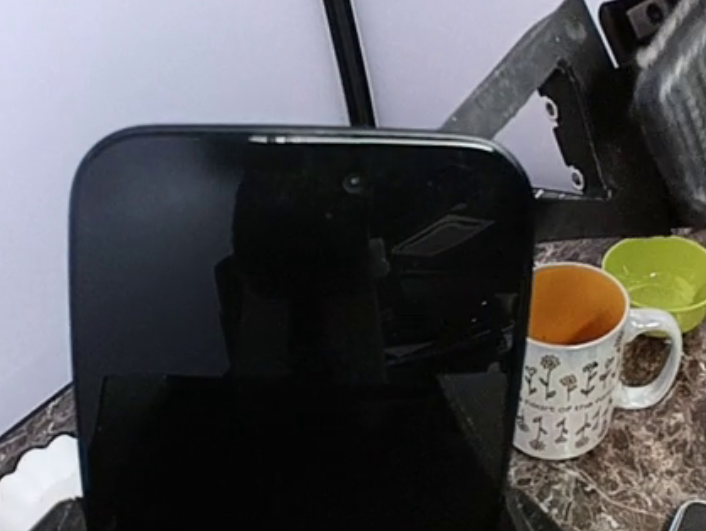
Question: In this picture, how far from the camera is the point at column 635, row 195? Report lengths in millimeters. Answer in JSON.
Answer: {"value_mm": 146}

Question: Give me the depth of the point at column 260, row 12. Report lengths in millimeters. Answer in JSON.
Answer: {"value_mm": 714}

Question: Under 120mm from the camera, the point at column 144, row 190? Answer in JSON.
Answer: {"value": true}

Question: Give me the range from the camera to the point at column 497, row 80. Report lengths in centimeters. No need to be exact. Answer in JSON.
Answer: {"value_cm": 13}

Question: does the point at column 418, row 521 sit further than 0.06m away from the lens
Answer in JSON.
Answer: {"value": true}

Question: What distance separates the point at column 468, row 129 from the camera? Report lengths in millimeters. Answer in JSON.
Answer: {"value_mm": 130}

